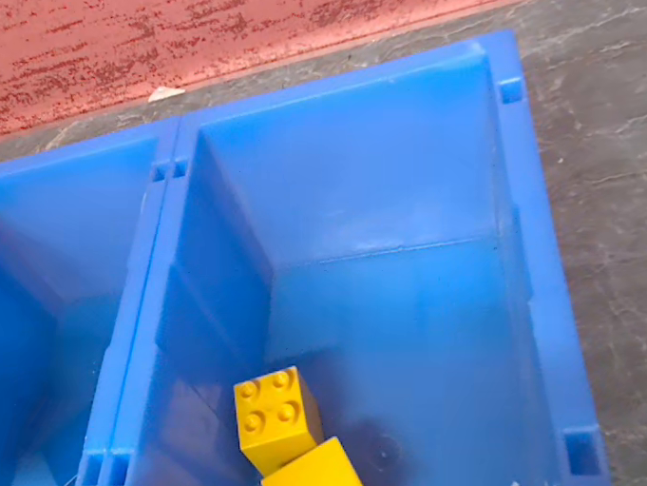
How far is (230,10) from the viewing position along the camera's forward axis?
0.513 meters

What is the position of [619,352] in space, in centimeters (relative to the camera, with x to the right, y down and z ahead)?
(13.0, 4.7, 31.1)

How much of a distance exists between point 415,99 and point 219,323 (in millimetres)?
130

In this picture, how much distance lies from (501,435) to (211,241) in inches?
6.08

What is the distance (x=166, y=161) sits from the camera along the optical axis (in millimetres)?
303

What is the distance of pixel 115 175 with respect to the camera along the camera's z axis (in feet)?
1.085

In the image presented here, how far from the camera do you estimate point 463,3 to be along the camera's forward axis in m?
0.506

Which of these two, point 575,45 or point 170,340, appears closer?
point 170,340

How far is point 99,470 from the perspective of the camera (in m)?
0.210

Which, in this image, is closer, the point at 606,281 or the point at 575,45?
the point at 606,281

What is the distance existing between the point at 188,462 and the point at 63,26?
0.409 metres

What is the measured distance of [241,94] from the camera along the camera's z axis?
512mm

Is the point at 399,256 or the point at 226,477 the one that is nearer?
the point at 226,477

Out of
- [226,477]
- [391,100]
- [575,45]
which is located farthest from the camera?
[575,45]

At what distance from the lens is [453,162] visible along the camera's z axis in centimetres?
32.2

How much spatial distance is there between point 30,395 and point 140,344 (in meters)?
0.174

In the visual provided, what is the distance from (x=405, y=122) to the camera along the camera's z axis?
12.09 inches

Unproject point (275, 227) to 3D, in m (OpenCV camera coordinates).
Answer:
(-0.029, -0.007, 0.353)

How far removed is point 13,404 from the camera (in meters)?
0.350

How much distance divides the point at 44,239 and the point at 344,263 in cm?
18.1

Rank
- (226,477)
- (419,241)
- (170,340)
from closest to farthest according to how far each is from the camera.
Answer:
(170,340), (226,477), (419,241)

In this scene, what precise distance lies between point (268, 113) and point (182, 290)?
0.092m

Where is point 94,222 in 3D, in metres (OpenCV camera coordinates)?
(-0.134, -0.011, 0.357)
